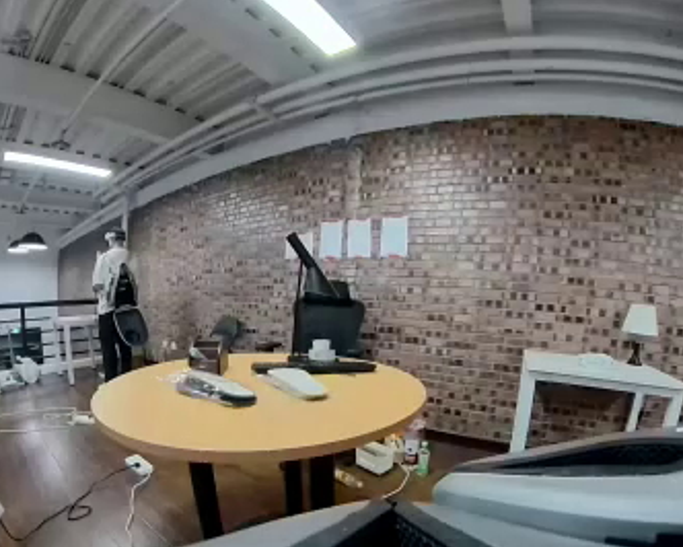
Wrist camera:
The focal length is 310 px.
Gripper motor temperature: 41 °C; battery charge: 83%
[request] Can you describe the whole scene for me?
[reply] This is an indoor space with a dark wooden floor, a long brick wall and exposed pipes under a pale ceiling with bright strip lights. A round table holding various objects stands near the middle, with a black chair behind it and sheets of paper on the wall. A person with a dark bag stands on the left, and a white table with a lamp is on the right.
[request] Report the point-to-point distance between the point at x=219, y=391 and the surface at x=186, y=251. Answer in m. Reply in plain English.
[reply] The direct distance between the point at x=219, y=391 and the surface at x=186, y=251 works out to 3.44 m.
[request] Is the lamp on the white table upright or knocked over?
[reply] The lamp is upright.
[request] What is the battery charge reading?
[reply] 83%
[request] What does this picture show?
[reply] It shows a round wooden-topped table with several items on it in a large room with a brick wall, with a person standing off to the left.
